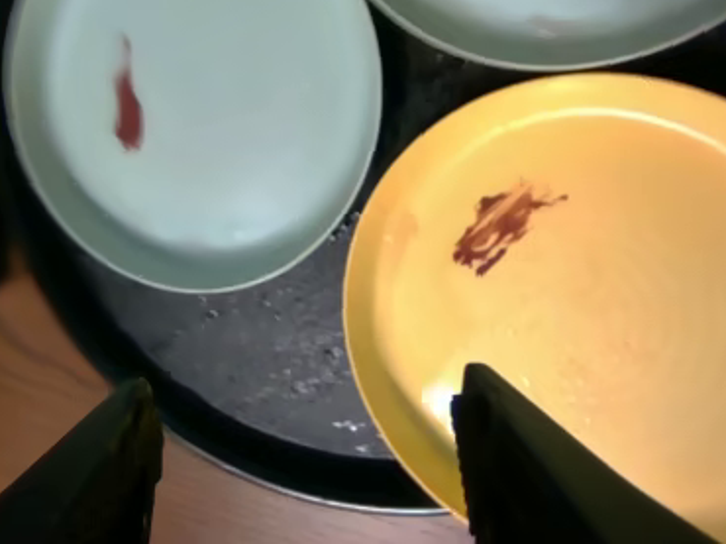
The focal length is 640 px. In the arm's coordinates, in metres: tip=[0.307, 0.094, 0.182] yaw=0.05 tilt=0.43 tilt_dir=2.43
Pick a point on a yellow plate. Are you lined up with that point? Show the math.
Yellow plate: at (617, 246)
Going straight down, the gripper lands at: (428, 217)
Gap right in the image ≈ 0.071 m
Gap up in the image ≈ -0.007 m
Image right, in the arm's axes = (cos(yaw), sin(yaw)) = (cos(0.05), sin(0.05)) = (0.999, 0.050)
Image up, in the arm's axes = (-sin(yaw), cos(yaw)) = (-0.050, 0.999)
Move = gap right × image right + gap up × image up = 0.071 × (0.999, 0.050) + (-0.007) × (-0.050, 0.999) = (0.071, -0.003) m
New position = tip + move = (0.307, 0.094) + (0.071, -0.003) = (0.378, 0.091) m
Distance to move = √(0.071² + (-0.003)²) = 0.071 m
Lined up (within 0.02 m)? 0.071 ≥ 0.02, so no
